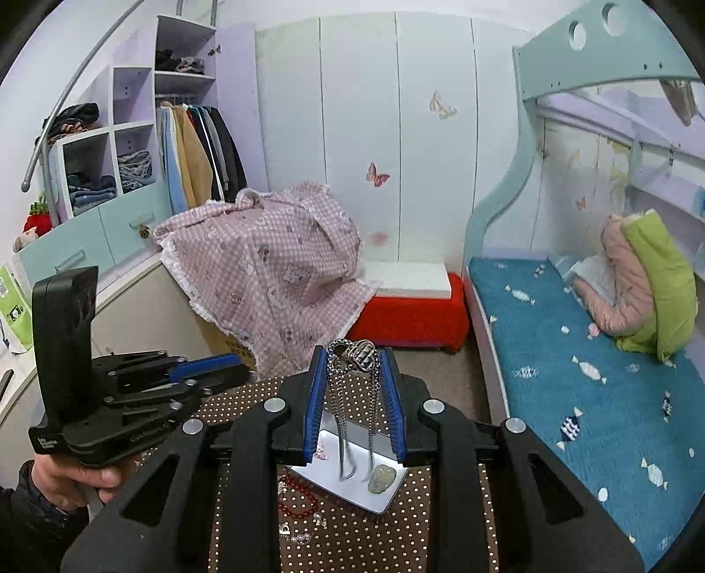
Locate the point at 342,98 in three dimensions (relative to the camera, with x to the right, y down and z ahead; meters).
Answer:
(-0.051, -0.961, 1.141)

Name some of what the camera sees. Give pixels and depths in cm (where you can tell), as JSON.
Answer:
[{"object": "pale green pendant", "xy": [381, 477], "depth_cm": 27.9}, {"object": "red bead bracelet", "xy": [296, 503]}, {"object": "pink checked cloth", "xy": [269, 265], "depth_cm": 87.5}, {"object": "brown dotted table", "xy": [352, 542]}, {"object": "silver chain necklace", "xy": [354, 357]}, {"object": "red bench", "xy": [410, 313], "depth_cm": 128.4}]

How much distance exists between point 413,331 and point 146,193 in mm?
1393

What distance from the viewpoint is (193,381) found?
0.15 metres

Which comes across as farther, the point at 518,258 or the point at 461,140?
the point at 518,258

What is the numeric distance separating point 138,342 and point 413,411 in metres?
1.07

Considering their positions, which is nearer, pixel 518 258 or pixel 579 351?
pixel 579 351

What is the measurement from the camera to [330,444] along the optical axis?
0.33 m

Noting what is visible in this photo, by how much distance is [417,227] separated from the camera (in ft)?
4.68

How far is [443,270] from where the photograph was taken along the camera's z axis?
140.7 cm

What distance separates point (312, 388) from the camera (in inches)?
3.35

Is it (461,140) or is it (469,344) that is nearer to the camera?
(461,140)

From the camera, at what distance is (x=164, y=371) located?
15.9 centimetres

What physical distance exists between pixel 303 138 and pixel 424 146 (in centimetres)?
63.2

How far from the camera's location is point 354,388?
16.51 inches

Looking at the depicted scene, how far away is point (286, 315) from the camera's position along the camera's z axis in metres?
0.93

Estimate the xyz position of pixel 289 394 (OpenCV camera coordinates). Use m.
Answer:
(-0.020, 0.035, 0.083)

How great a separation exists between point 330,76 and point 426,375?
5.291ft
